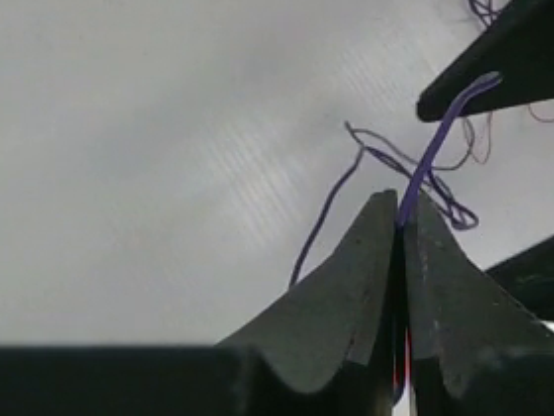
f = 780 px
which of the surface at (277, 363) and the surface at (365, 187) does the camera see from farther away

surface at (365, 187)

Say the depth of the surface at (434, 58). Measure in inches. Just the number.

19.2

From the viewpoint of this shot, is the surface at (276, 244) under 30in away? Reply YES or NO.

YES

